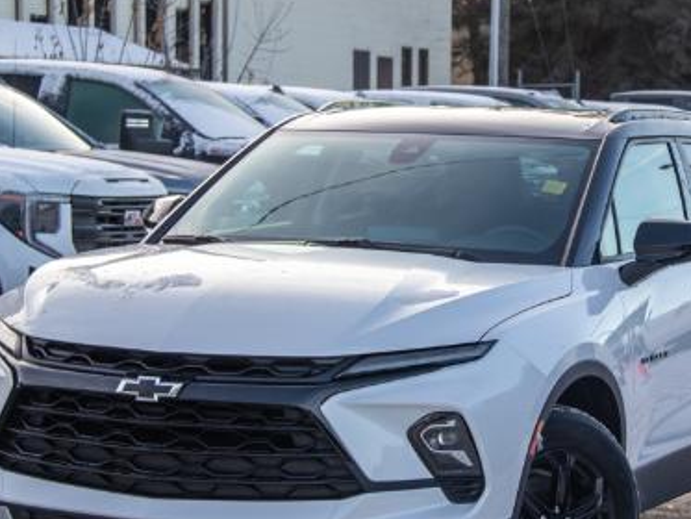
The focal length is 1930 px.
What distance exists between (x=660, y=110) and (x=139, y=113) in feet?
20.3

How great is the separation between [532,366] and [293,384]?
2.47 ft

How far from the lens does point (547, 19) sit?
192 feet

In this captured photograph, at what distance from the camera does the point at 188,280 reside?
5825 millimetres

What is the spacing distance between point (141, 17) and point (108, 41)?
3.65 meters

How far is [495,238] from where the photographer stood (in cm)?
641

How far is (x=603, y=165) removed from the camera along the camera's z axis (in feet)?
21.9

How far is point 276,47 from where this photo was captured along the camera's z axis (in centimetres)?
3884

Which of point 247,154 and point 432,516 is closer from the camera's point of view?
point 432,516

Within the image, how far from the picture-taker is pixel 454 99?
21.0m

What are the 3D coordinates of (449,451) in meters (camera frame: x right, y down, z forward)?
(0.28, 0.53, 5.29)

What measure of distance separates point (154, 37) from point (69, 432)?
1022 inches

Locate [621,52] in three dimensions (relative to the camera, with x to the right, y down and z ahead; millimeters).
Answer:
(8371, -6265, 58640)

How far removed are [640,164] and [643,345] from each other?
858 mm

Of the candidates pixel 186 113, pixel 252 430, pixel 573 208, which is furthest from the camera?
pixel 186 113

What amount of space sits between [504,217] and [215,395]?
1616 mm

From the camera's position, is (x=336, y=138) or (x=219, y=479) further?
(x=336, y=138)

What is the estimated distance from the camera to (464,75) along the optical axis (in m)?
63.6

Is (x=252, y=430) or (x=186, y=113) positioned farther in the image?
(x=186, y=113)

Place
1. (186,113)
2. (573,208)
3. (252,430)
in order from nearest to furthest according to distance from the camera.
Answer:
1. (252,430)
2. (573,208)
3. (186,113)

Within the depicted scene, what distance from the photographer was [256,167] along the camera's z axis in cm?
715

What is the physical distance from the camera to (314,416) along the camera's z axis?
17.0 feet

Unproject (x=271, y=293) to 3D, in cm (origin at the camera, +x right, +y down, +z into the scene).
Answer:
(-22, 10, 563)
